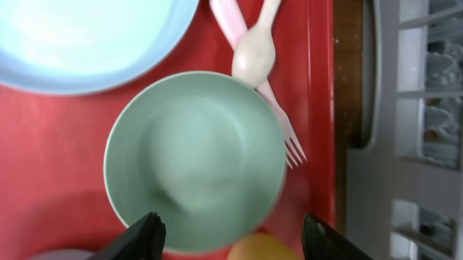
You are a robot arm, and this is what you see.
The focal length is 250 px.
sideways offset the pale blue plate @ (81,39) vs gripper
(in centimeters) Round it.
left: 11
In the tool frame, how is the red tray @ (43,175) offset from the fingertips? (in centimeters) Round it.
left: 14, down: 3 and forward: 8
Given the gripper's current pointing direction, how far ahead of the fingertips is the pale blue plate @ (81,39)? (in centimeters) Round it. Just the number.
11
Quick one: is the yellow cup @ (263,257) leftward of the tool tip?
No.
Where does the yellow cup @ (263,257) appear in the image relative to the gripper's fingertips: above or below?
Below.
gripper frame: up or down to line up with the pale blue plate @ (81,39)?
up
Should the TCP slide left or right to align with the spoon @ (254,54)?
right
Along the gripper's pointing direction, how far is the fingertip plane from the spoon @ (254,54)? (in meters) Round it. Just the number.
0.13
